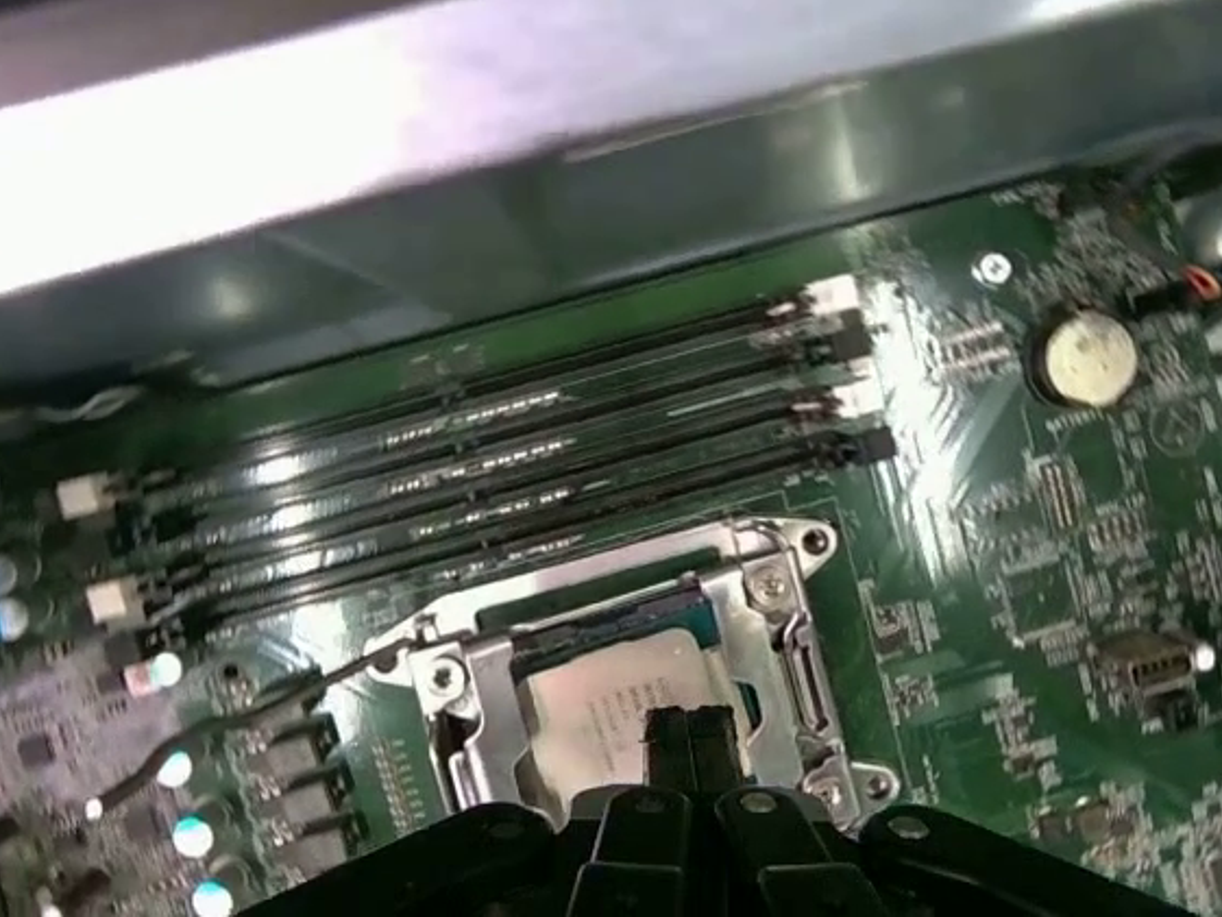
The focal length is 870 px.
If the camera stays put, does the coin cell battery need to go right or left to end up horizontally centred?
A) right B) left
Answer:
B)
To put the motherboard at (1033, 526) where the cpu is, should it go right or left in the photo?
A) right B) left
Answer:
B)
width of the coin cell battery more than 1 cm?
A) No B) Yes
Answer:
B)
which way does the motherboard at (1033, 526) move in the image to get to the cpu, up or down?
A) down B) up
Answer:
A)
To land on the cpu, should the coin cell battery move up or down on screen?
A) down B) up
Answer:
A)
